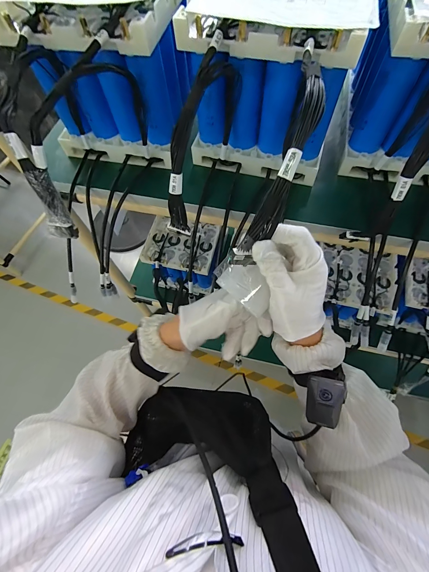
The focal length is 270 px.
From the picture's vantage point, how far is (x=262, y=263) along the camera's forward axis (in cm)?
23.8

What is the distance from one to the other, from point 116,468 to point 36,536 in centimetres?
11.8

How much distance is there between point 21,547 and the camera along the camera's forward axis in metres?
0.19

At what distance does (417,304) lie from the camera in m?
0.57

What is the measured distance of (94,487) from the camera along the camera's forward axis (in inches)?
10.18

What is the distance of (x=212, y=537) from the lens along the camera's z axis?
20.1 centimetres

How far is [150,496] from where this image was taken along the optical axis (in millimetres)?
237

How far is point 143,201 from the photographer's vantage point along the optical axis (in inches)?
15.08

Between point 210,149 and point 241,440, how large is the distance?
1.160 feet

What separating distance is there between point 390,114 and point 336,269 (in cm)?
35.3

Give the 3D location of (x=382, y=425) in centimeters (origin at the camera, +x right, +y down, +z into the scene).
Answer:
(17.6, 14.6, 28.7)

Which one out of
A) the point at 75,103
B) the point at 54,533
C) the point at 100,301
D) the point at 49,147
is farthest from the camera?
the point at 100,301

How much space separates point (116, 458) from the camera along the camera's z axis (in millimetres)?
320

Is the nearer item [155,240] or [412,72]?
[412,72]

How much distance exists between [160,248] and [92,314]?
94.2 cm

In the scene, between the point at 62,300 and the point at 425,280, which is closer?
the point at 425,280

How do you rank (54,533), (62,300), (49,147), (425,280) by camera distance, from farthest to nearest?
(62,300)
(425,280)
(49,147)
(54,533)

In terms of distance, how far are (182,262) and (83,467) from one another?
1.468ft

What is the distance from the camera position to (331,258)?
2.061 ft

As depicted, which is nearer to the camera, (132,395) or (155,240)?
(132,395)

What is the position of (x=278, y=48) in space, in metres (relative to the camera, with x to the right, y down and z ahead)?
(0.057, -0.213, 0.246)

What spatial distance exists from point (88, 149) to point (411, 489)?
1.774 ft

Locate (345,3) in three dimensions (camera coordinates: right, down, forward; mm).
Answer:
(117, -253, 246)
